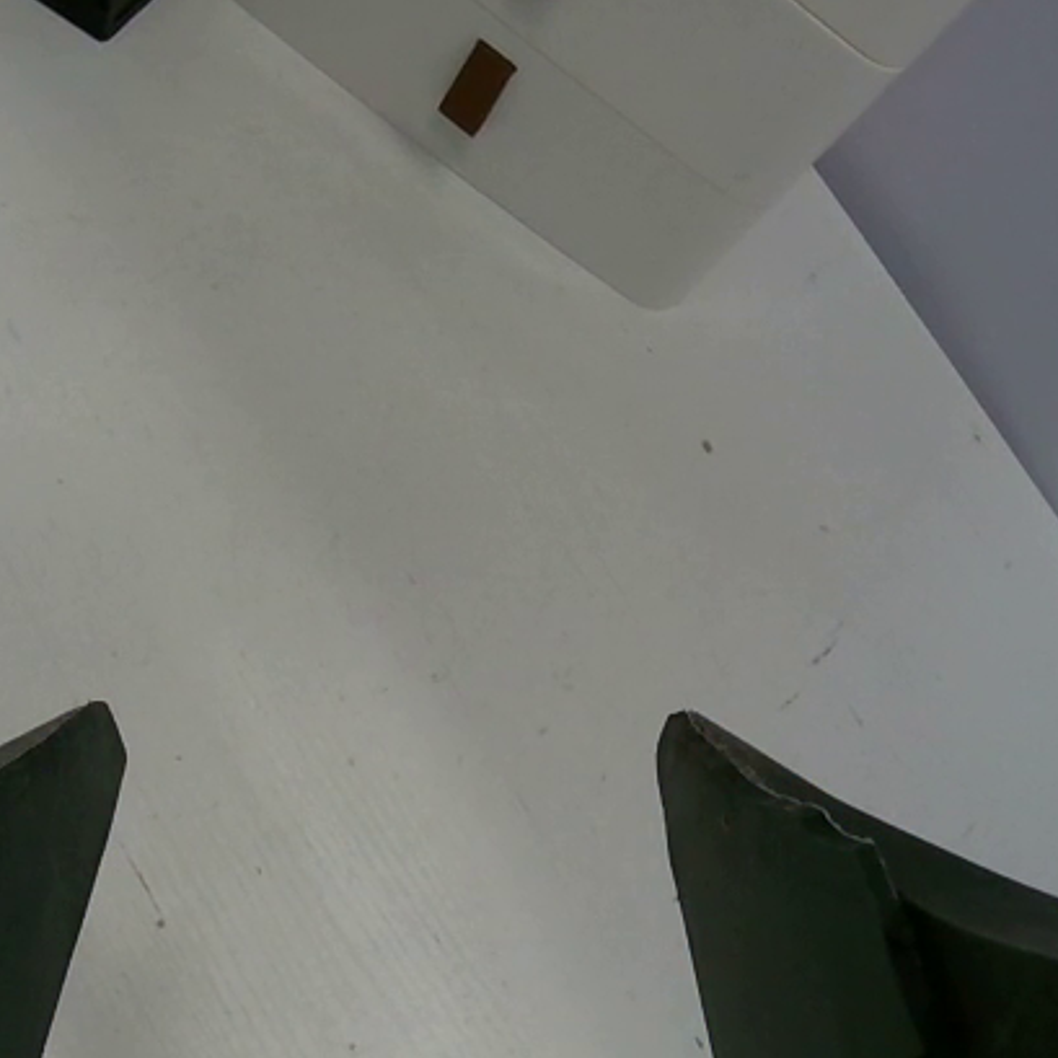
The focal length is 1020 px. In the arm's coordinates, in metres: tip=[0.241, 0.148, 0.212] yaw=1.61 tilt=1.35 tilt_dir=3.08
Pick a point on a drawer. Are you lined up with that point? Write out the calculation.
Drawer: at (552, 156)
Spot straight below the gripper: (151, 925)
Error right in the picture ≈ 0.126 m
Error up in the picture ≈ 0.336 m
Picture right, in the arm's axes = (cos(yaw), sin(yaw)) = (cos(1.61), sin(1.61)) = (-0.039, 0.999)
Picture up, in the arm's axes = (-sin(yaw), cos(yaw)) = (-0.999, -0.039)
Move = error right × picture right + error up × picture up = 0.126 × (-0.039, 0.999) + 0.336 × (-0.999, -0.039) = (-0.341, 0.113) m
New position = tip + move = (0.241, 0.148) + (-0.341, 0.113) = (-0.100, 0.261) m
Length of the move = √((-0.341)² + 0.113²) = 0.359 m
Lined up (within 0.02 m)? 0.359 ≥ 0.02, so no
